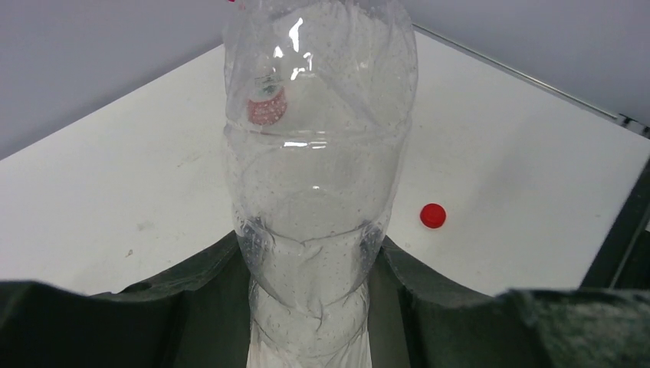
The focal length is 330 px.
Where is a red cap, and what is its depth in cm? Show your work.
Pixel: (431, 215)
Edge pixels: (420, 215), (445, 215)
Span in the image = 445 - 420 = 25 px
Physical span: about 3.2 cm
Depth = focal length * physical span / span in the image = 330 * 3.2 / 25 = 42.2 cm
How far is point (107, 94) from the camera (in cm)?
55.7
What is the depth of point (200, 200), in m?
0.46
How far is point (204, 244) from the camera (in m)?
0.42
